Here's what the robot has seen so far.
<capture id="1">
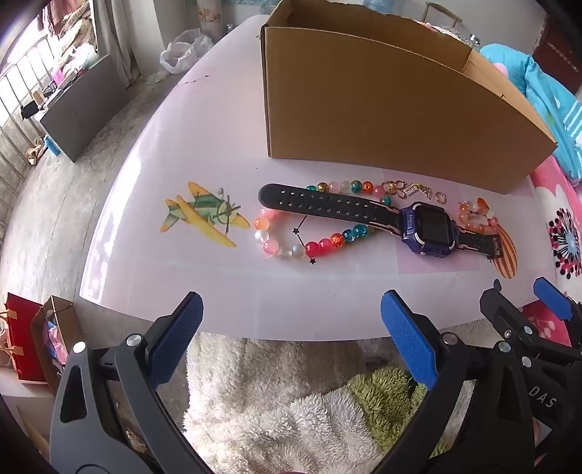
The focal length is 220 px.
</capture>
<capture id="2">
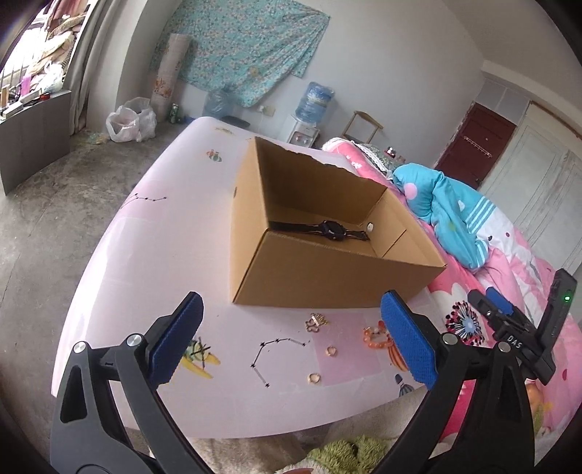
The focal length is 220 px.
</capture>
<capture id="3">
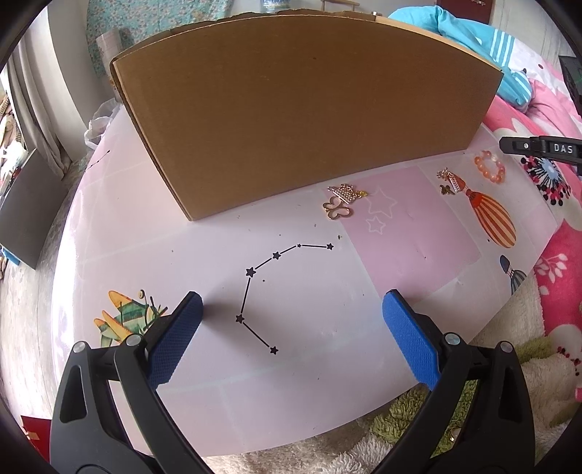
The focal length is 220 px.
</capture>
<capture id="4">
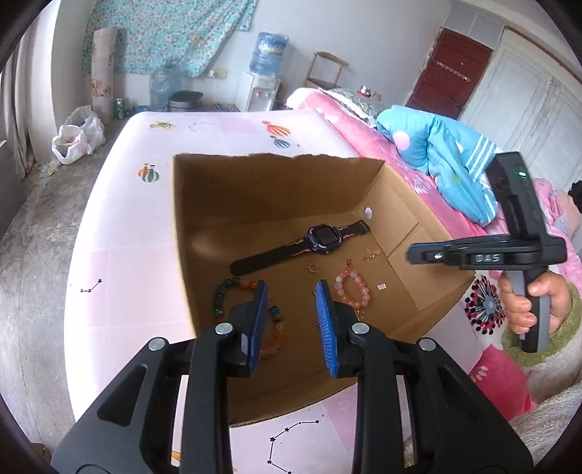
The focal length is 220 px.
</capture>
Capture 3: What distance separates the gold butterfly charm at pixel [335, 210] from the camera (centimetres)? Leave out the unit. 14.6
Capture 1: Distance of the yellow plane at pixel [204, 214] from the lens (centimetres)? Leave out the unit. 16.0
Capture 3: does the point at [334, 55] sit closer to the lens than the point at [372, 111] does yes
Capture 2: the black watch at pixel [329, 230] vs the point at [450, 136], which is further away point at [450, 136]
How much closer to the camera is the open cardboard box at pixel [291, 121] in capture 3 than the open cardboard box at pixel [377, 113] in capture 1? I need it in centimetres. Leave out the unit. 3.3
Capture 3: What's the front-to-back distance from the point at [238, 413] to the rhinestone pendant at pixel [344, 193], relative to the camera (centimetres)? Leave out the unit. 7.0
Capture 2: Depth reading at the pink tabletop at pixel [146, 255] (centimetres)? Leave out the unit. 22.0
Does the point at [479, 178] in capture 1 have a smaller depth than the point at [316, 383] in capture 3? no
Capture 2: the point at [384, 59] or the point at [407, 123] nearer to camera point at [384, 59]
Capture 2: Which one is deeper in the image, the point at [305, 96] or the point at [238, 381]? point at [305, 96]
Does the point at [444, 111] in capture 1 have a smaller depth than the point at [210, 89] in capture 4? yes
